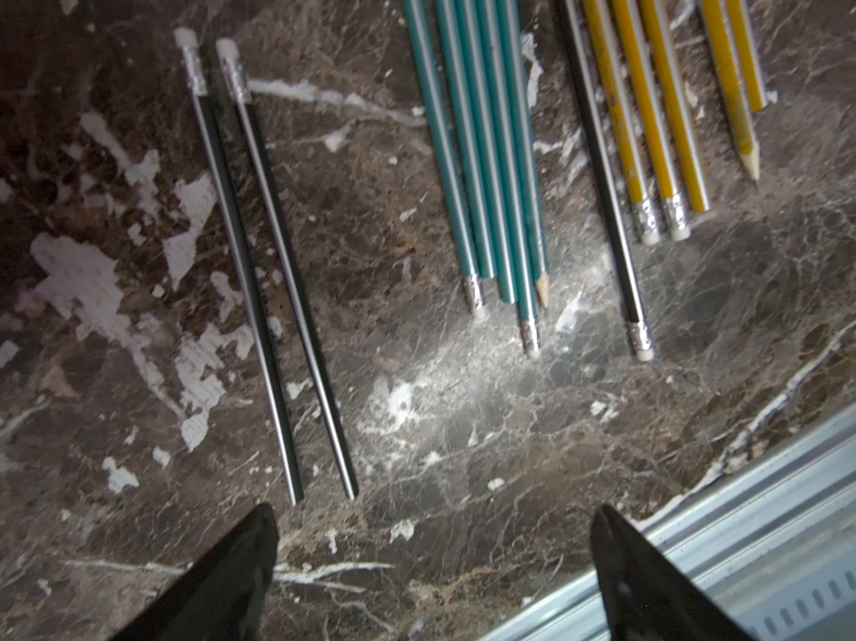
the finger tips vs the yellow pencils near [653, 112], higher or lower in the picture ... Lower.
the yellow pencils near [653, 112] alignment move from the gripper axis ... Right: 3.5 in; up: 3.7 in.
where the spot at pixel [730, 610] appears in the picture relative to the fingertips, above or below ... Below.
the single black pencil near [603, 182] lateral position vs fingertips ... Right: 2.8 in.
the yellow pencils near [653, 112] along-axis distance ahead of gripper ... 4.1 in.
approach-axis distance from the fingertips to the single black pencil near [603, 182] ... 3.9 in.
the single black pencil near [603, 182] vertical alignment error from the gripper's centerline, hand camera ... Up: 2.7 in.
